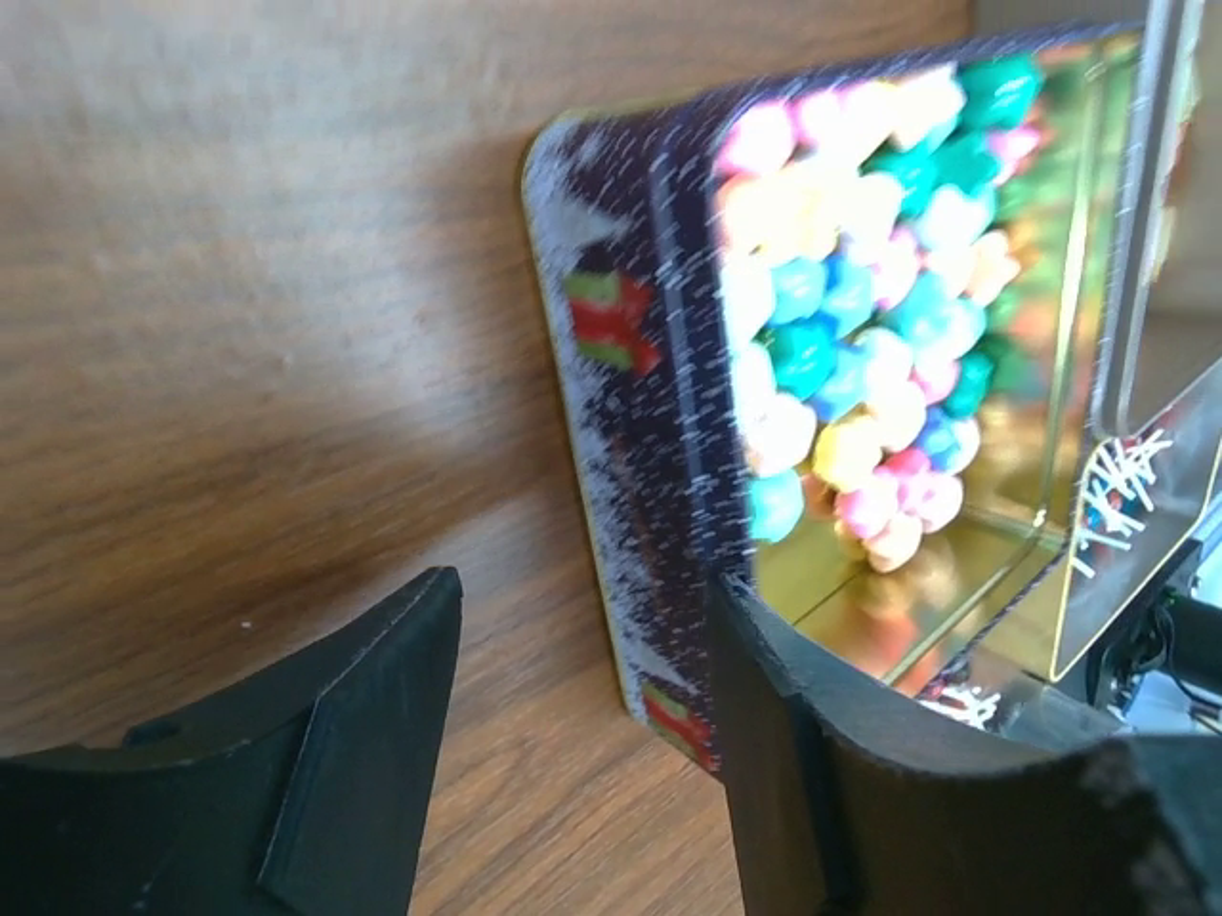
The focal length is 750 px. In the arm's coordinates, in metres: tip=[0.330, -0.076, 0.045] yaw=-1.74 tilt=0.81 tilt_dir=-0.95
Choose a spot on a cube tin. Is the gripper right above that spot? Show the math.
Cube tin: at (640, 497)
Spot straight below the gripper: (495, 530)
Gap right in the image: about 0.024 m
Gap up in the image: about 0.010 m
Image right, in the arm's axes = (cos(yaw), sin(yaw)) = (cos(-1.74), sin(-1.74)) = (-0.168, -0.986)
Image up, in the arm's axes = (-sin(yaw), cos(yaw)) = (0.986, -0.168)
Move = gap right * image right + gap up * image up = 0.024 * (-0.168, -0.986) + 0.010 * (0.986, -0.168) = (0.006, -0.025) m
Target = tip + move = (0.330, -0.076) + (0.006, -0.025) = (0.336, -0.101) m
Length of the move = sqrt(0.006^2 + (-0.025)^2) = 0.026 m
Lined up (within 0.02 m)? 0.026 >= 0.02, so no
